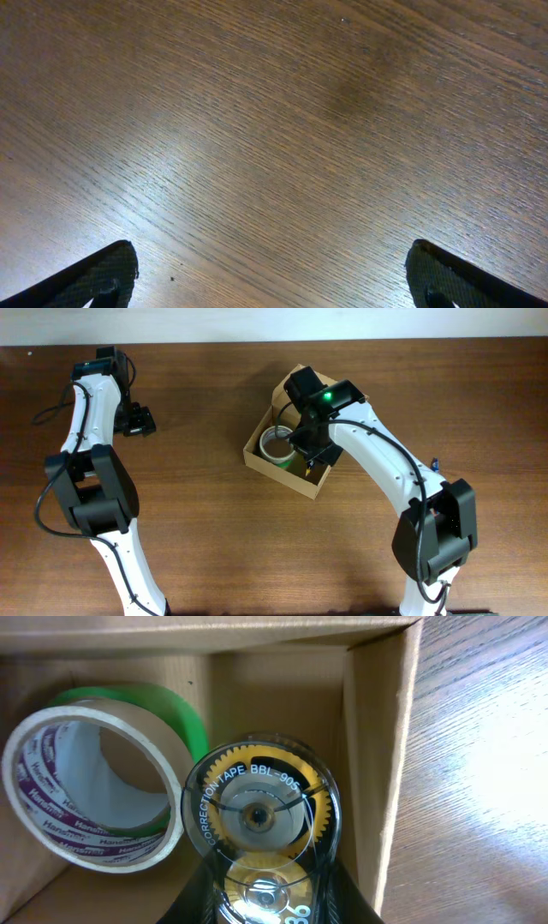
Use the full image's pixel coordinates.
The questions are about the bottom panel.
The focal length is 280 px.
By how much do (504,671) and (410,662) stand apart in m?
0.134

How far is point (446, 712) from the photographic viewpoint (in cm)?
18.0

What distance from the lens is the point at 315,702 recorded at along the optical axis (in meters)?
0.184

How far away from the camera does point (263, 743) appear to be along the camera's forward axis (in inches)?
3.23

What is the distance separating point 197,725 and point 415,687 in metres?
0.144

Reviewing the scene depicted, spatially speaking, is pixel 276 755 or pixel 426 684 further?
pixel 426 684

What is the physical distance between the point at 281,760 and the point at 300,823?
0.020m

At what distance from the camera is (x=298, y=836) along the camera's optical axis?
8.4 centimetres

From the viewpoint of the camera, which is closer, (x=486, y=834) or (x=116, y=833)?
(x=116, y=833)

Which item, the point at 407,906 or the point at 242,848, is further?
the point at 407,906

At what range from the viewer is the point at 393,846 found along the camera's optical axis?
0.219 meters

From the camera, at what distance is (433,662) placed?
0.559ft

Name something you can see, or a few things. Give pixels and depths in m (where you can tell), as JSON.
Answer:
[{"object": "white tape roll", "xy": [95, 848], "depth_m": 0.157}, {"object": "container", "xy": [377, 761]}, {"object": "correction tape dispenser", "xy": [257, 817], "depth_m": 0.085}, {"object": "green roll", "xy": [184, 711], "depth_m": 0.179}]

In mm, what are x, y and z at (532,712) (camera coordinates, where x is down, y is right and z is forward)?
(-36, 168, 177)

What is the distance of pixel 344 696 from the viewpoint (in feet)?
0.591

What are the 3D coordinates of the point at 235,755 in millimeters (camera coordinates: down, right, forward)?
(-4, -11, 85)

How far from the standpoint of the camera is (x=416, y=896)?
0.770 feet

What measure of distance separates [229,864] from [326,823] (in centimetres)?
3.3
